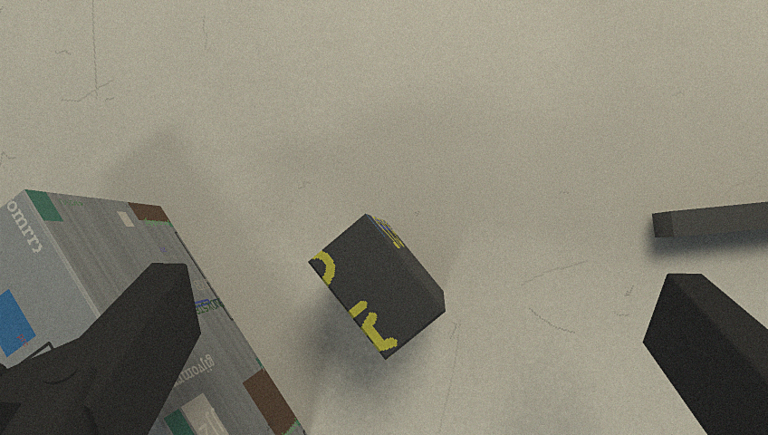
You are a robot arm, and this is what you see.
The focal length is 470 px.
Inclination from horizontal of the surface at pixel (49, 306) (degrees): 0 deg
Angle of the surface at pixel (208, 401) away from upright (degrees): 0 deg
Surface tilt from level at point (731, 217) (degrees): 0 deg
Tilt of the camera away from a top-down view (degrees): 7 deg
